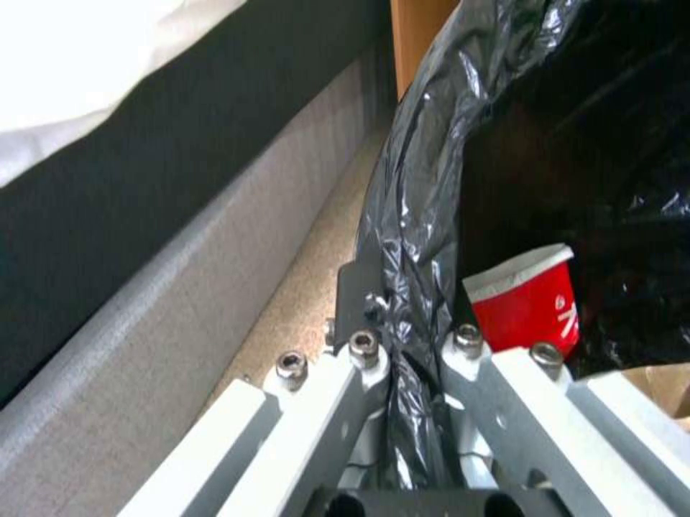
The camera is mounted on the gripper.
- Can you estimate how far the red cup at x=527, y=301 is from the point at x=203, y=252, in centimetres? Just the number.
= 35.8
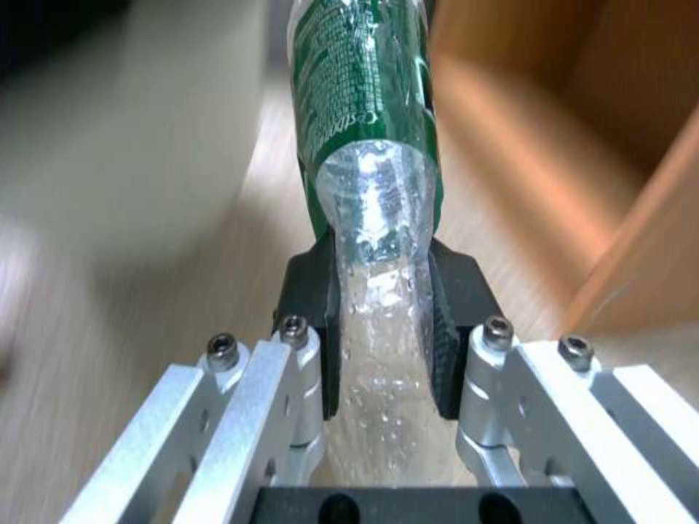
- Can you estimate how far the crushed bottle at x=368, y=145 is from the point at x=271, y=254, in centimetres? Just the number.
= 25.7
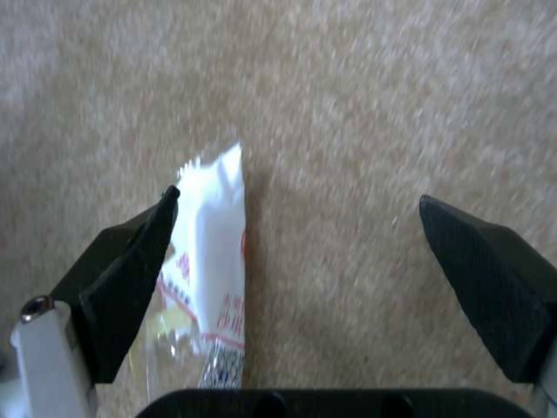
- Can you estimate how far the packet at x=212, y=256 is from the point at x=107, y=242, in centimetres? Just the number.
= 6.0
